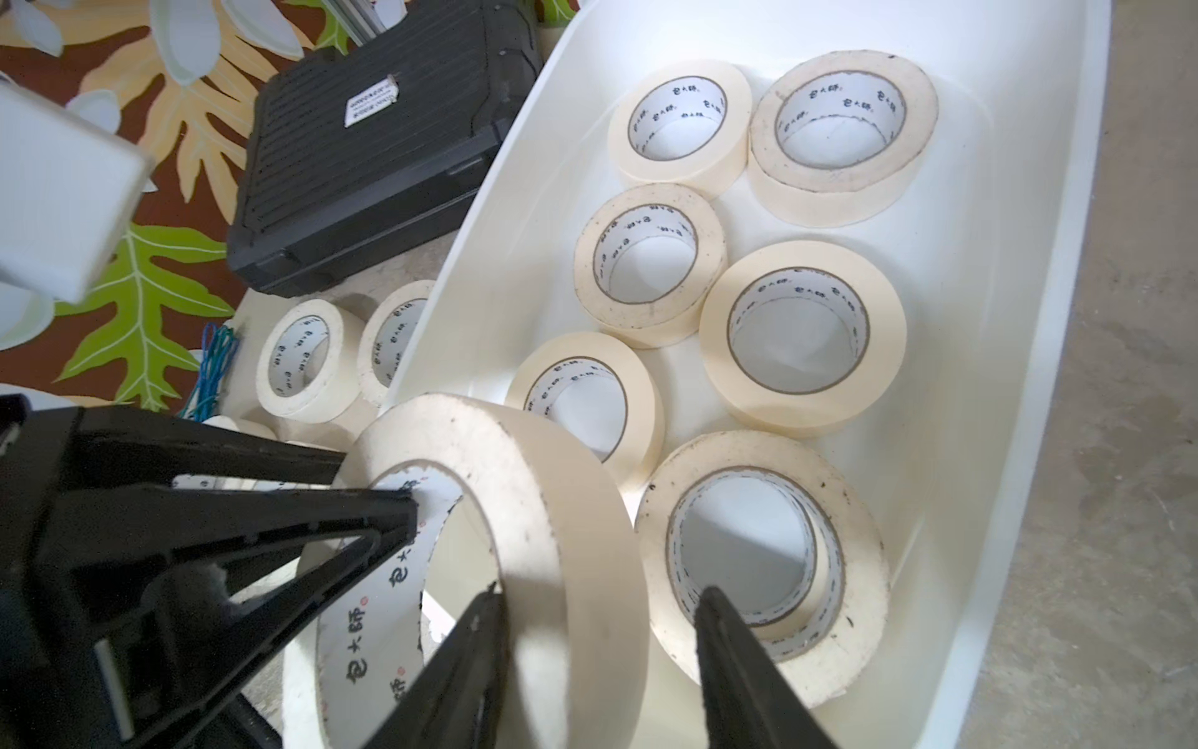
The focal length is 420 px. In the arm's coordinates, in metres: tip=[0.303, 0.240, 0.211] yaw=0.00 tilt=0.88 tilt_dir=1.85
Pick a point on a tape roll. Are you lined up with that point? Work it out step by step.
Tape roll: at (846, 115)
Going straight down, the gripper lands at: (598, 613)
Gap right in the picture ≈ 0.140 m
Gap up in the picture ≈ 0.310 m
Picture right, in the arm's axes = (cos(yaw), sin(yaw)) = (cos(0.00), sin(0.00)) = (1.000, 0.000)
Picture up, in the arm's axes = (-sin(yaw), cos(yaw)) = (0.000, 1.000)
Move = gap right × picture right + gap up × picture up = 0.140 × (1.000, 0.000) + 0.310 × (0.000, 1.000) = (0.140, 0.310) m
New position = tip + move = (0.303, 0.240) + (0.140, 0.310) = (0.443, 0.550) m
Length of the move = √(0.140² + 0.310²) = 0.340 m
Lined up (within 0.02 m)? 0.340 ≥ 0.02, so no
